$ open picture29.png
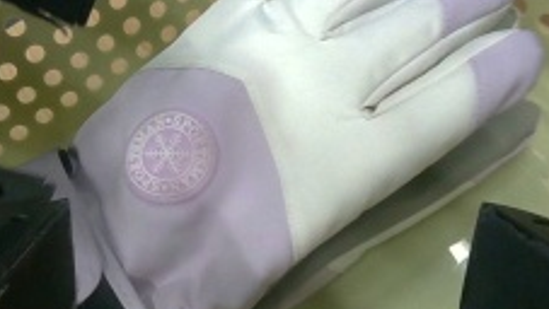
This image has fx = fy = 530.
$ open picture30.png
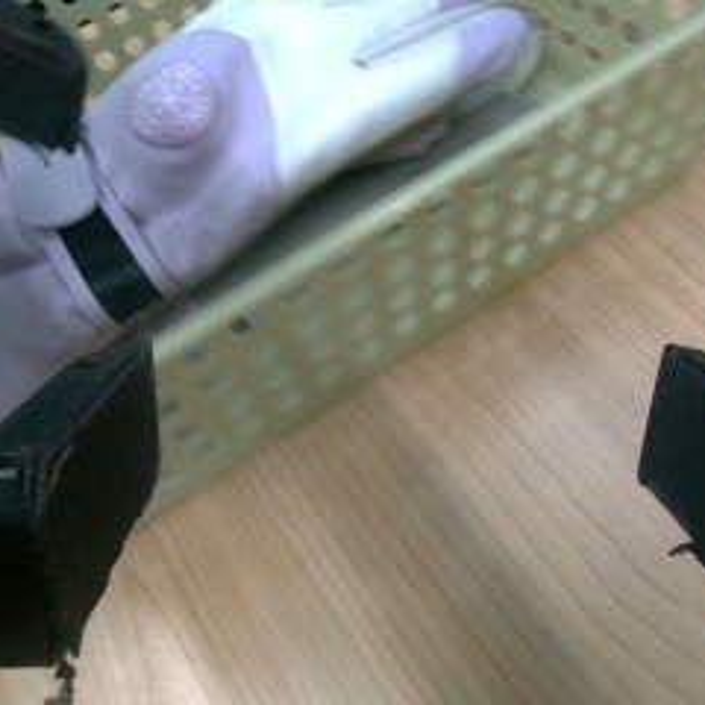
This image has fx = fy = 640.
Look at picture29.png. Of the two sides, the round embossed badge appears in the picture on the left.
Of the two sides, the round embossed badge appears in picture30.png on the left.
